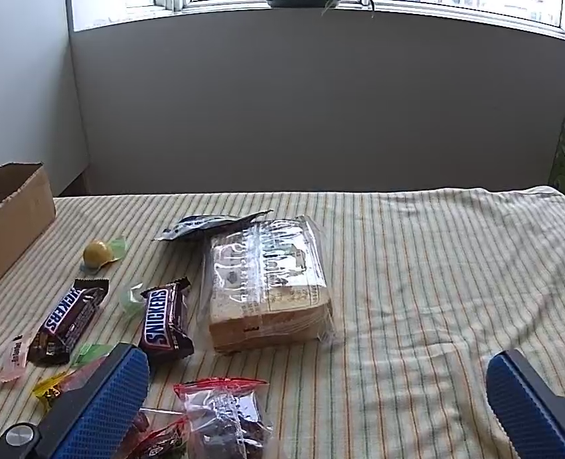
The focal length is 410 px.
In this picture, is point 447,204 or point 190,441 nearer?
point 190,441

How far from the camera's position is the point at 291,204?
418 millimetres

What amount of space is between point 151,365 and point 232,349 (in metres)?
0.05

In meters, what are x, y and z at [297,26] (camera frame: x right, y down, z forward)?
(0.024, -0.389, 0.717)

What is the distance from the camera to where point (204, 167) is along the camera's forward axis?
87.9 centimetres

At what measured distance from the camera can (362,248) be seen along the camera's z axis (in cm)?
35.0

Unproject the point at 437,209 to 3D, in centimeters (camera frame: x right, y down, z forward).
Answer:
(15.9, -2.1, 40.0)

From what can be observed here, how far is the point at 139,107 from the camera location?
815 millimetres

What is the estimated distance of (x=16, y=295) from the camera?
30.4 cm

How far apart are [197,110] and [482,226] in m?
0.63

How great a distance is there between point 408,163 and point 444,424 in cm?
72.4

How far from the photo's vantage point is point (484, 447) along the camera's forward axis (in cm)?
17.9

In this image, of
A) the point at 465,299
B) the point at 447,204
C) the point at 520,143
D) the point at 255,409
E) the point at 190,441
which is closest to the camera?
the point at 190,441

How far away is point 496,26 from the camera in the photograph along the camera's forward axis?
676mm

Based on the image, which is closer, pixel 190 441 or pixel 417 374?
pixel 190 441

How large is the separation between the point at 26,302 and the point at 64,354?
0.09 meters

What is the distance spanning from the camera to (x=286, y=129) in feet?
2.71

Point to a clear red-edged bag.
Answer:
(232, 437)
